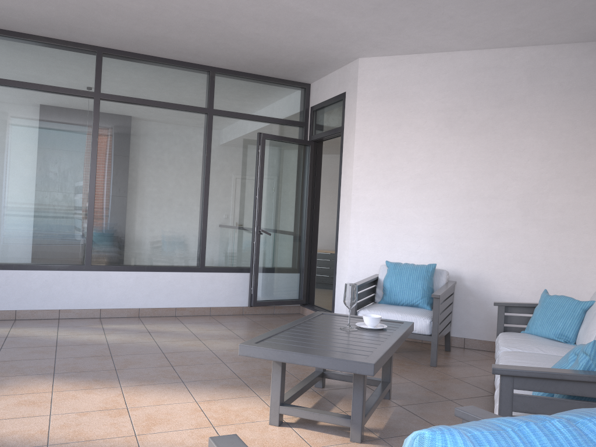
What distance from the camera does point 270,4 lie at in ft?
13.9

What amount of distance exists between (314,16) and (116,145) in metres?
2.60

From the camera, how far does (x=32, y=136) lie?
208 inches

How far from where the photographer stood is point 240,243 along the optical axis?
622 cm

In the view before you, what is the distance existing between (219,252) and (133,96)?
1999 mm

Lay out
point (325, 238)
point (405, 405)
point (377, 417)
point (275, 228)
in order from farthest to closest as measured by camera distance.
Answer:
point (325, 238) → point (275, 228) → point (405, 405) → point (377, 417)

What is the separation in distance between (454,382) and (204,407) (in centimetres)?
188

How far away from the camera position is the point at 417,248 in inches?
204

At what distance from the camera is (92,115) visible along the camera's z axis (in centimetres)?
552

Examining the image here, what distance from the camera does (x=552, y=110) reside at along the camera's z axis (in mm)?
4768

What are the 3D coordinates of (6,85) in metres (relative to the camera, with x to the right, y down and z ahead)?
(-2.93, -1.38, 5.18)

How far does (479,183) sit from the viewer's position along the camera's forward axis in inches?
196

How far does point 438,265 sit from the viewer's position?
16.7 ft

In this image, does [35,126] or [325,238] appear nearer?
[35,126]

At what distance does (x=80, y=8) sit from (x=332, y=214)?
22.3 feet

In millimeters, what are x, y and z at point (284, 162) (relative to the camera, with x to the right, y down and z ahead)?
(-157, -735, 6181)

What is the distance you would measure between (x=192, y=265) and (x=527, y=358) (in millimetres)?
3971

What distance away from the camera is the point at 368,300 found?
4.99 metres

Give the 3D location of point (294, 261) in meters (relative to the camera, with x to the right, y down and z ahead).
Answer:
(-0.04, 0.46, 6.30)

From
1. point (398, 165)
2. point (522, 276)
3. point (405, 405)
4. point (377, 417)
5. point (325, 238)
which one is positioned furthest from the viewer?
point (325, 238)

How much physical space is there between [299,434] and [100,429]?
103cm

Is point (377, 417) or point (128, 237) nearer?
point (377, 417)

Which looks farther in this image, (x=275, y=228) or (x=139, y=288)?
(x=275, y=228)
